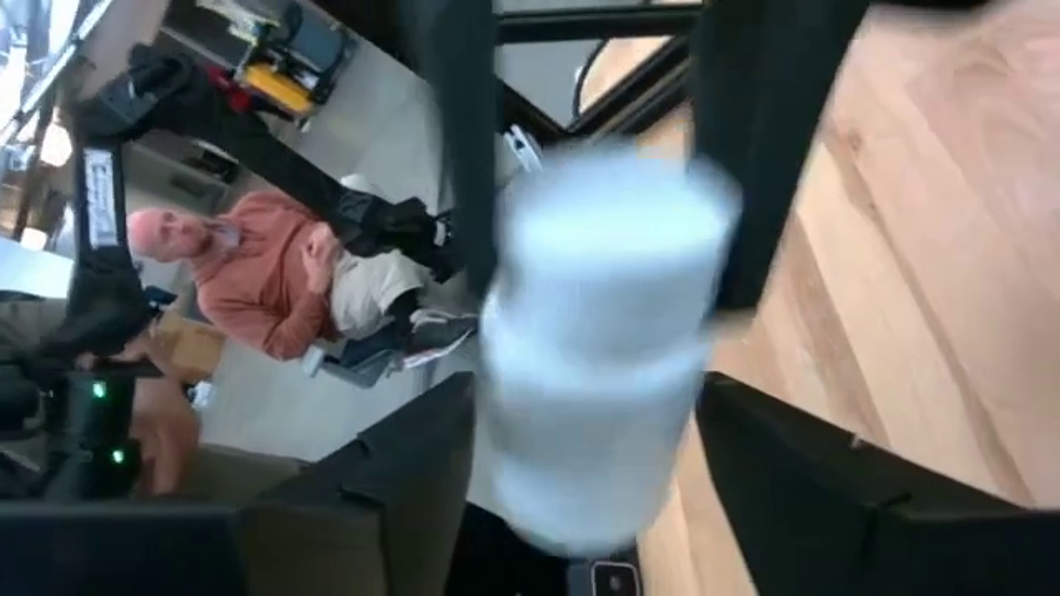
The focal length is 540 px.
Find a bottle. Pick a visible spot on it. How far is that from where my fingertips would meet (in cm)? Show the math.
Where the fingertips would meet: at (584, 391), depth ≈ 10.9 cm
Bottle: at (616, 222), depth ≈ 7.2 cm
Forward = object depth - fingertip depth = 7.2 - 10.9 = -3.7 cm
Right of the fingertips ≈ 0.1 cm
Down from the fingertips ≈ -2.9 cm
Total distance = sqrt(forward^2 + right^2 + down^2) = sqrt((-3.7)^2 + 0.1^2 + (-2.9)^2) = 4.7 cm
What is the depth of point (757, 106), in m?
0.078
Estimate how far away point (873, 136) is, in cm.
36.9
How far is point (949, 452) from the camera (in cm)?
27.6
